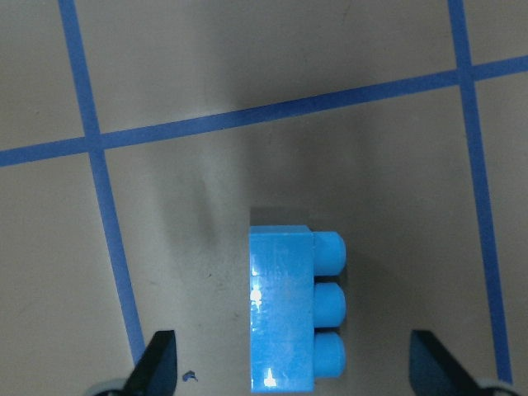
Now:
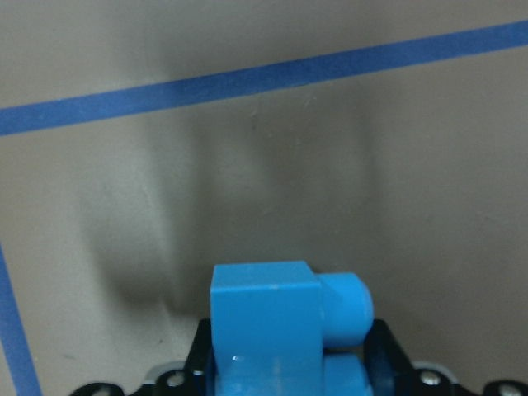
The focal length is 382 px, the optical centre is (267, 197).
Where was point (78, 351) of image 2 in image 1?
[159, 280]
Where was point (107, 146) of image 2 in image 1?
[181, 152]
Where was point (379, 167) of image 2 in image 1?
[352, 167]
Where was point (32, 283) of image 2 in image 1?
[133, 236]
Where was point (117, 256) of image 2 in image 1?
[185, 221]
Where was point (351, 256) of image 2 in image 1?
[333, 224]
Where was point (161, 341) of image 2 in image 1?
[210, 275]
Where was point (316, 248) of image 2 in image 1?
[310, 219]
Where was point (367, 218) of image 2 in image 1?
[344, 200]
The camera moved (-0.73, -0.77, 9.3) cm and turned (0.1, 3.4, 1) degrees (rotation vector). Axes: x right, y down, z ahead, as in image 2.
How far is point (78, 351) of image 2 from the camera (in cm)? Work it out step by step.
Same point in image 1: (159, 280)
Lens distortion: small
Without the rotation = (159, 280) rotated by (-0.1, -3.4, -1) degrees = (136, 284)
Parallax in y = 284 - 351 = -67 px
Pixels from centre = 284 - 197 = 87 px
Depth = (focal length * move down - pixels from centre * move ahead) / parallax = (382 * (-0.77) - 87 * 9.3) / (-67) = (-294.14 - 809.1) / (-67) = -1103.24 / (-67) = 16.5 cm
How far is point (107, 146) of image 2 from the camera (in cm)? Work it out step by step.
Same point in image 1: (181, 152)
Lens distortion: small
Without the rotation = (181, 152) rotated by (-0.1, -3.4, -1) degrees = (156, 154)
Parallax in x = 156 - 107 = 49 px
Pixels from centre = 156 - 267 = -111 px
Depth = (focal length * move right - pixels from centre * move ahead) / parallax = (382 * (-0.73) - (-111) * 9.3) / 49 = (-278.86 - (-1032.3)) / 49 = 753.44 / 49 = 15.4 cm
